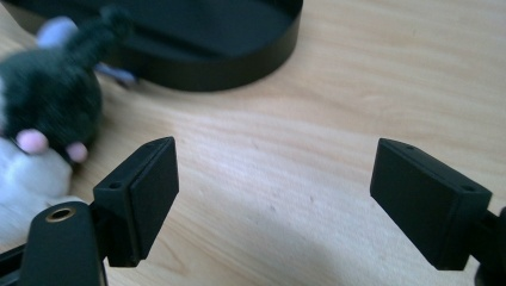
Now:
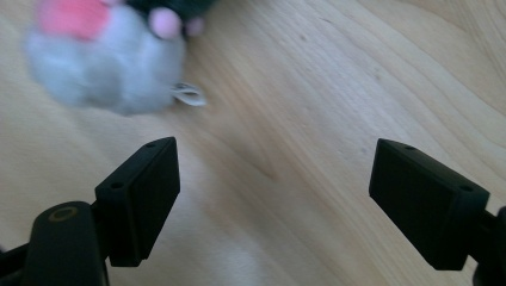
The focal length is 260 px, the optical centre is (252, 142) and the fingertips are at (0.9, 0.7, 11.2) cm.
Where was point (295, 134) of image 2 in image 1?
[195, 216]
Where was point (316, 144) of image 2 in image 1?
[220, 219]
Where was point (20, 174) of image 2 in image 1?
out of view
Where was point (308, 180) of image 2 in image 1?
[224, 261]
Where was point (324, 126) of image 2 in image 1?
[222, 200]
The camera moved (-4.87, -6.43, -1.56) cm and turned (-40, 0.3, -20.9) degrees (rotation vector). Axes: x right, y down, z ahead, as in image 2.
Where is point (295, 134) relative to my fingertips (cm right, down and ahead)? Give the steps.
In image 1: (195, 216)
Lens distortion: small
Without the rotation = (195, 216) rotated by (40, -0.3, 20.9) degrees = (200, 1)
Parallax in y = 1 - 134 = -133 px
Pixels from centre = 1 - 142 = -141 px
Depth = (focal length × move down - pixels from centre × move ahead) / parallax = (260 × (-6.43) - (-141) × (-1.56)) / (-133) = (-1671.8 - 219.96) / (-133) = -1891.76 / (-133) = 14.2 cm
Right of the camera = (x - centre x) × depth / focal length = (295 - 252) × 14.2 / 260 = 2.3 cm
Down from the camera = (y - centre y) × depth / focal length = (134 - 142) × 14.2 / 260 = -0.4 cm
Offset = (right, down, depth) - fingertips = (2.3, -0.4, 14.2) - (0.9, 0.7, 11.2) = (1.4, -1.1, 3.0) cm
Between the fingers? no
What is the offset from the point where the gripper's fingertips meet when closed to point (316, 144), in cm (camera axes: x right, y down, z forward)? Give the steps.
In image 1: (220, 219)
Lens distortion: small
Without the rotation = (220, 219) rotated by (40, -0.3, 20.9) degrees = (225, 15)
Parallax in y = 15 - 144 = -129 px
Pixels from centre = 15 - 142 = -127 px
Depth = (focal length × move down - pixels from centre × move ahead) / parallax = (260 × (-6.43) - (-127) × (-1.56)) / (-129) = (-1671.8 - 198.12) / (-129) = -1869.92 / (-129) = 14.5 cm
Right of the camera = (x - centre x) × depth / focal length = (316 - 252) × 14.5 / 260 = 3.6 cm
Down from the camera = (y - centre y) × depth / focal length = (144 - 142) × 14.5 / 260 = 0.1 cm
Offset = (right, down, depth) - fingertips = (3.6, 0.1, 14.5) - (0.9, 0.7, 11.2) = (2.7, -0.6, 3.3) cm
Between the fingers? no
